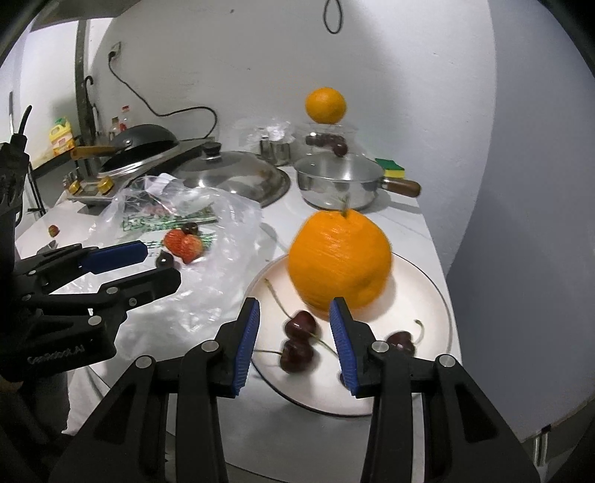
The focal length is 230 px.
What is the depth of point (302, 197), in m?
0.435
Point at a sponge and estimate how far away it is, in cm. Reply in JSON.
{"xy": [393, 170], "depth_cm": 51.7}
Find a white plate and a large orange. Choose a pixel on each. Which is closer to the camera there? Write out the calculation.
White plate: pixel (409, 297), depth ≈ 20.7 cm
Large orange: pixel (339, 255), depth ≈ 16.0 cm
Compare the depths: 16.0 < 20.7
Closer to the camera: large orange
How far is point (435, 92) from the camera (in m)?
0.433
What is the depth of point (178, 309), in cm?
21.6
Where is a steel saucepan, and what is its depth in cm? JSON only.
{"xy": [335, 181], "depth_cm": 33.6}
